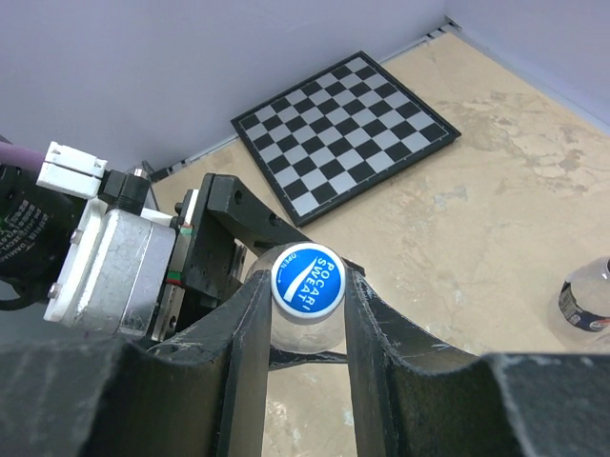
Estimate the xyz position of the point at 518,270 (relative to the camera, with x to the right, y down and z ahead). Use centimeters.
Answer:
(27.9, 4.9, 50.2)

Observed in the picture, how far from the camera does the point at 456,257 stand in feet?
1.740

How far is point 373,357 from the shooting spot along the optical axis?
0.225 ft

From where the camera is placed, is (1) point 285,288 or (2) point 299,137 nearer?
(1) point 285,288

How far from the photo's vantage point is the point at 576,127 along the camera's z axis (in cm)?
60.3

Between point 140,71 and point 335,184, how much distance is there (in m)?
0.382

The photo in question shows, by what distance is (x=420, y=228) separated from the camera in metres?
0.566

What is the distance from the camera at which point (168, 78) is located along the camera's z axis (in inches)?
25.98

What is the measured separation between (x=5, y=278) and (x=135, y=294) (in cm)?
10.8

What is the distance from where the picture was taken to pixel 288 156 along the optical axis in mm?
672

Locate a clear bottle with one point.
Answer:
(588, 300)

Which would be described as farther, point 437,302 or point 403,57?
point 403,57

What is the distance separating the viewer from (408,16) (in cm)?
79.8

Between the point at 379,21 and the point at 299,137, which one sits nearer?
the point at 299,137

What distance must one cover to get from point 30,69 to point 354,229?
546 millimetres

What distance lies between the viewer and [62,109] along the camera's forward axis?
0.617 m

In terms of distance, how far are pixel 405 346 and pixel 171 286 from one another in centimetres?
13.9

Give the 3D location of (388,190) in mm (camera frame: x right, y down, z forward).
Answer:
(124, -71, 612)
